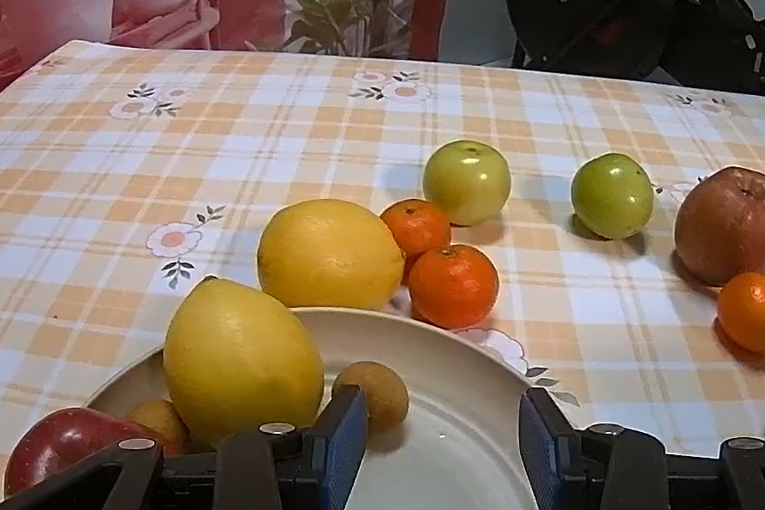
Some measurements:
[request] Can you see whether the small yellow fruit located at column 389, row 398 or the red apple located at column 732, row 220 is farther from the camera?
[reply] It would be the red apple.
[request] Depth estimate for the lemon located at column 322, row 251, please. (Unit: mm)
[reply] 260 millimeters.
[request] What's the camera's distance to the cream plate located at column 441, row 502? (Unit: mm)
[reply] 220 millimeters or so.
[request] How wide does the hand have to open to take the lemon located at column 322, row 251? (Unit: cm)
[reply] 6.2 centimeters, roughly.
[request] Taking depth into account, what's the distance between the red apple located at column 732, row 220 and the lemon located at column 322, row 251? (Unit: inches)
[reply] roughly 7.9 inches
